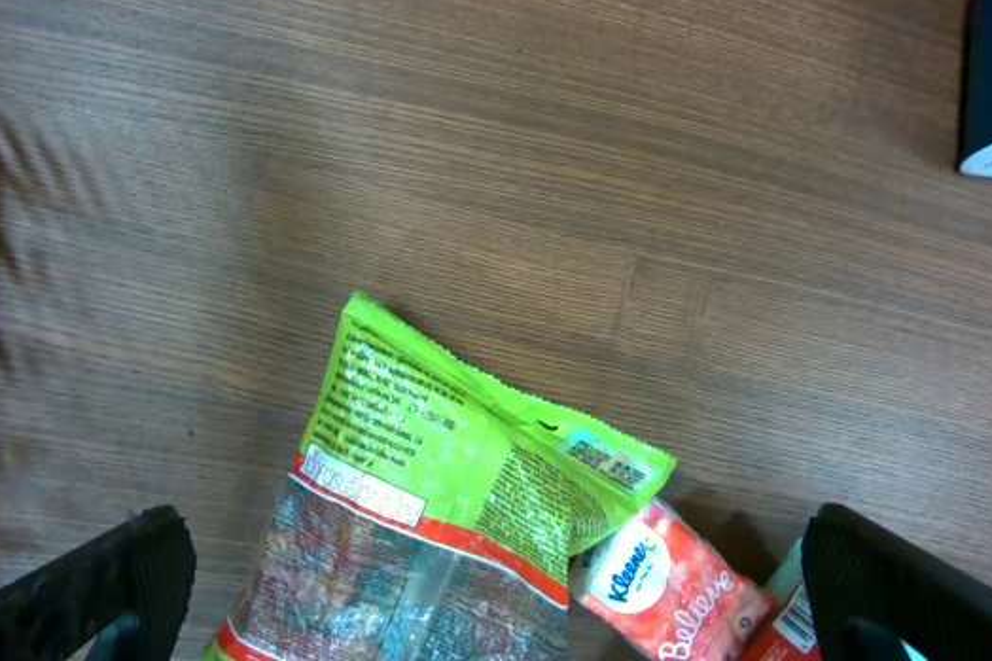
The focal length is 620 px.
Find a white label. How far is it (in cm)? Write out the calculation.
Location: (358, 487)
Edge pixels: (304, 459), (419, 517)
Size in the image = sqrt((419 - 304)^2 + (517 - 459)^2) = 129 px
Physical size ≈ 4.8 cm
Depth = focal length * physical size / size in the image = 620 * 4.8 / 129 = 23.1 cm
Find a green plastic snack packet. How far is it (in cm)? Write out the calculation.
Location: (464, 482)
Edge pixels: (289, 478), (564, 623)
Size in the image = sqrt((564 - 289)^2 + (623 - 478)^2) = 311 px
Physical size ≈ 11.4 cm
Depth = focal length * physical size / size in the image = 620 * 11.4 / 311 = 22.7 cm
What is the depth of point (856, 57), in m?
0.296
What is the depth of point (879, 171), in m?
0.297
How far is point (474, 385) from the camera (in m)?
0.229
